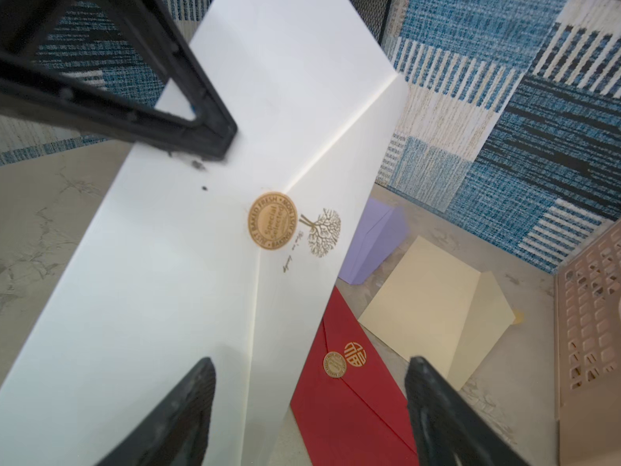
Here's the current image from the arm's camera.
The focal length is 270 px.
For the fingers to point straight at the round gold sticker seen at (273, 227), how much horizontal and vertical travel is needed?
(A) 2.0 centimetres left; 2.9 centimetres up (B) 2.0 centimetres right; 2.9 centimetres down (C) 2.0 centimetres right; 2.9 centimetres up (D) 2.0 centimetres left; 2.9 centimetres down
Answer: (A)
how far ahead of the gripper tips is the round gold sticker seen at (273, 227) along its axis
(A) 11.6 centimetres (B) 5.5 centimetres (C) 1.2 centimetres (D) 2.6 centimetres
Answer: (B)
